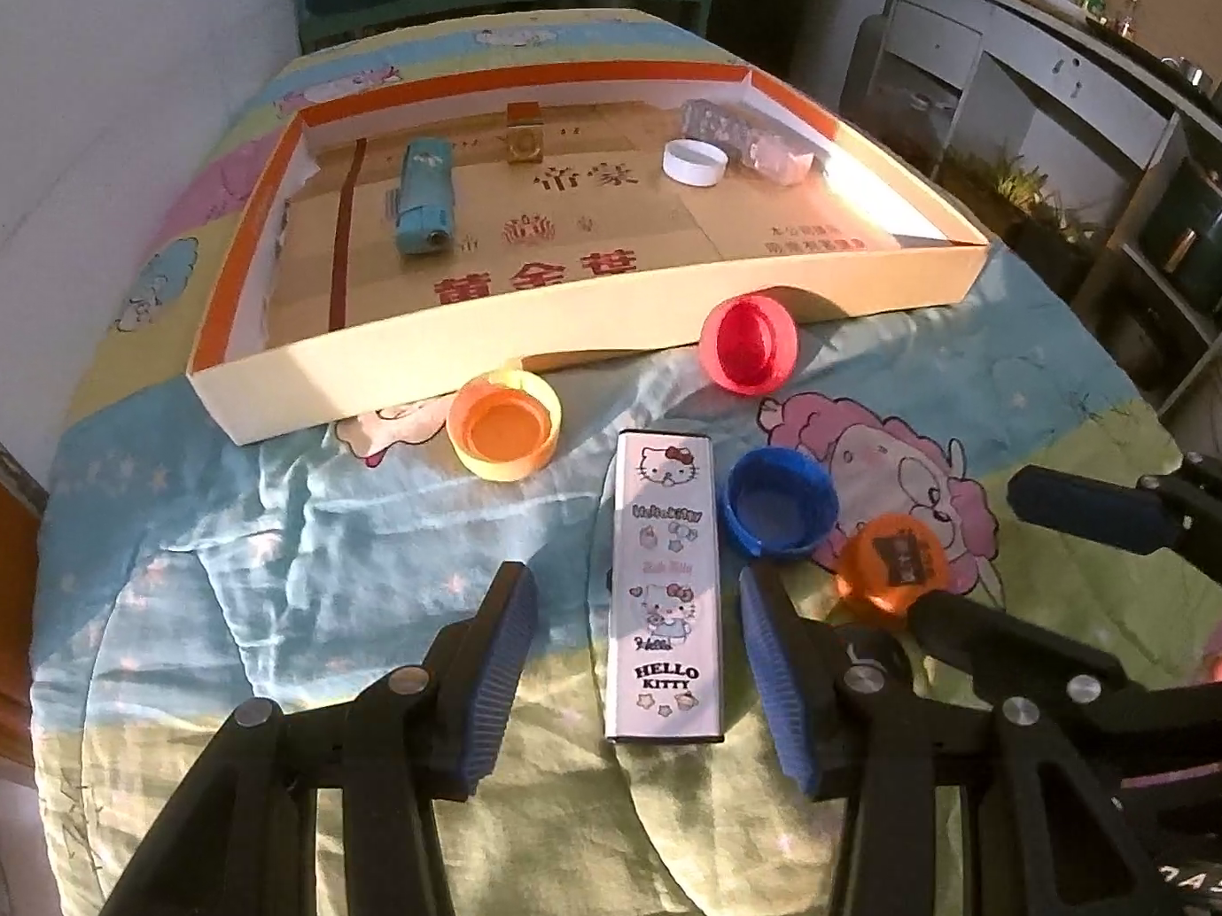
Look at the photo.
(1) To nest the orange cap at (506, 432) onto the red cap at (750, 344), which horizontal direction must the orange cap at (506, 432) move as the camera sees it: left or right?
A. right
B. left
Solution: A. right
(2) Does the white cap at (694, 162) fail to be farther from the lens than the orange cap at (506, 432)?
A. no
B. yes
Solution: A. no
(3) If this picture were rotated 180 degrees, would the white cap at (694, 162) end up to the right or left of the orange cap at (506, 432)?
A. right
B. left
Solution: B. left
